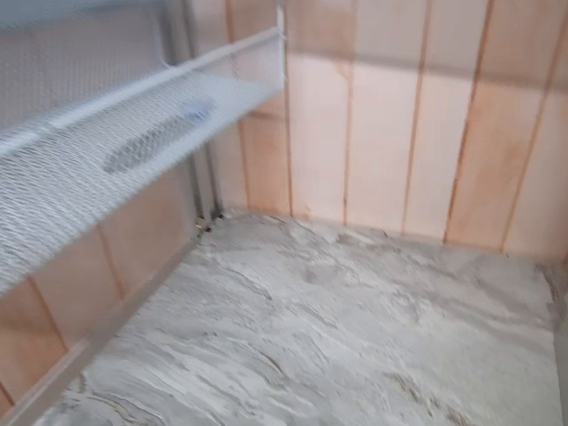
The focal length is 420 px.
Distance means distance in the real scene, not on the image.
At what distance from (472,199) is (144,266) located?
0.346 metres

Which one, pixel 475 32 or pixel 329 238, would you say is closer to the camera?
pixel 475 32

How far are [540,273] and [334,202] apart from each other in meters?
0.236

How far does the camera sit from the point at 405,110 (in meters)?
0.424

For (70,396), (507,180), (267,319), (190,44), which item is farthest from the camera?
(190,44)

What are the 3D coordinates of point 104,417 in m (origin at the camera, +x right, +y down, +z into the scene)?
(-0.114, 0.126, 0.286)

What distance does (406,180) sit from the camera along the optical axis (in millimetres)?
451

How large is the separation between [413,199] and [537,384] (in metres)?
0.232

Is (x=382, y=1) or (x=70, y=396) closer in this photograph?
(x=70, y=396)

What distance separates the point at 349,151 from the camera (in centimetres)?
46.4

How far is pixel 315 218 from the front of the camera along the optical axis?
50.4cm

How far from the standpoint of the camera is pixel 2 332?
1.113ft

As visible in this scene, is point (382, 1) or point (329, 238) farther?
point (329, 238)

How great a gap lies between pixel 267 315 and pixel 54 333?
0.552ft

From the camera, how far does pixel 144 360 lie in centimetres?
32.5

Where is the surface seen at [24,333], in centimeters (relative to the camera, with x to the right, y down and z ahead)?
(-19.0, 8.8, 35.1)

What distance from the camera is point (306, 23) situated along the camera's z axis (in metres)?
0.432

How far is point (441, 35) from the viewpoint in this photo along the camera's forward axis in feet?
1.272

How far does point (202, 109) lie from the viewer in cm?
33.4

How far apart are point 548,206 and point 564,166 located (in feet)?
0.135

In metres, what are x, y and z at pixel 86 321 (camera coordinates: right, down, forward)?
(-0.167, 0.092, 0.400)

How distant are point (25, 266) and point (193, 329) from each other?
0.174 metres

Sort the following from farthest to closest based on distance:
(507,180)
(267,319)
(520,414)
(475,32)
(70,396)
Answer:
(507,180) → (475,32) → (267,319) → (70,396) → (520,414)
